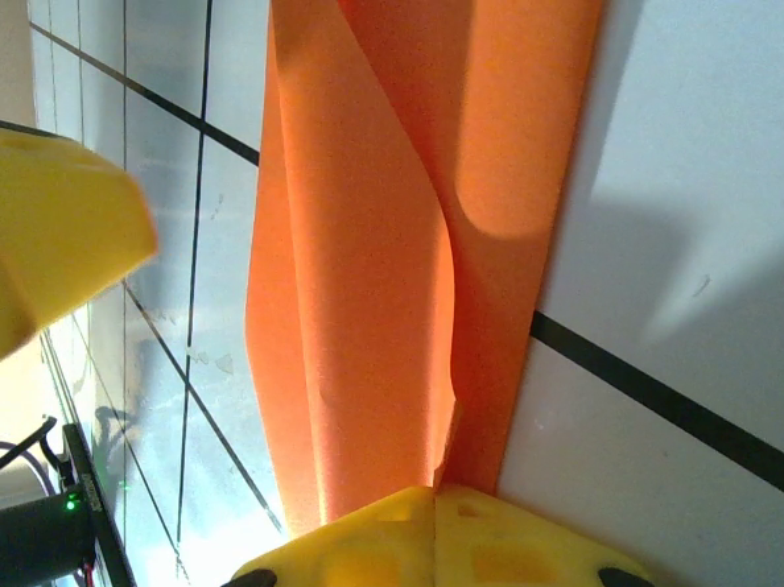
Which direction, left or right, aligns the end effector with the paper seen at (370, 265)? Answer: left
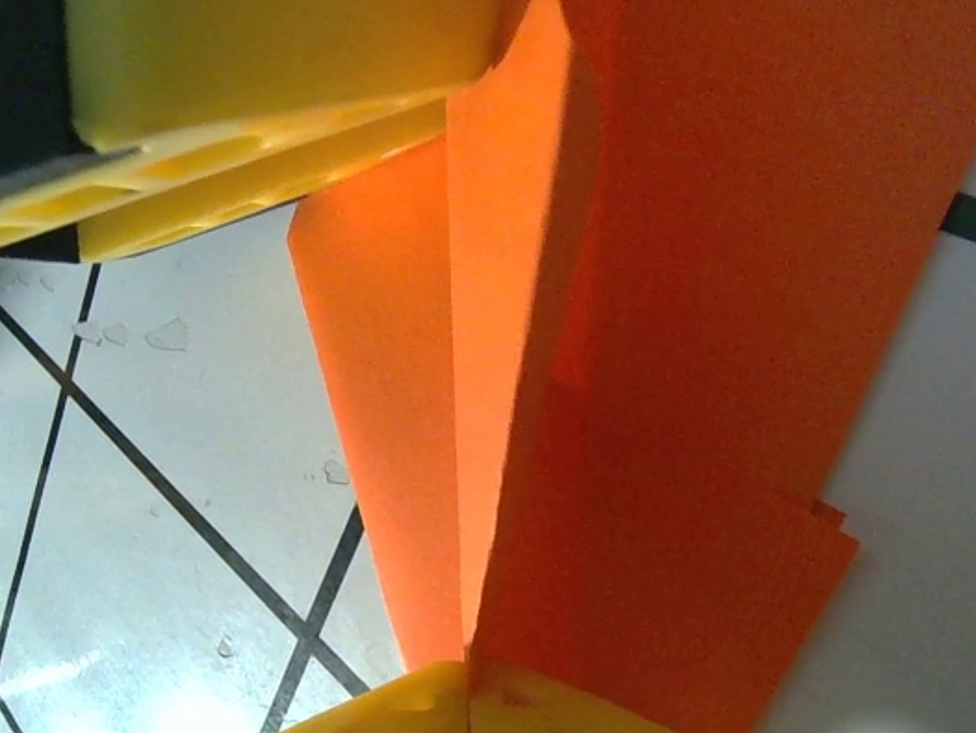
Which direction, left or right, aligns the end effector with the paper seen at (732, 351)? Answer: right
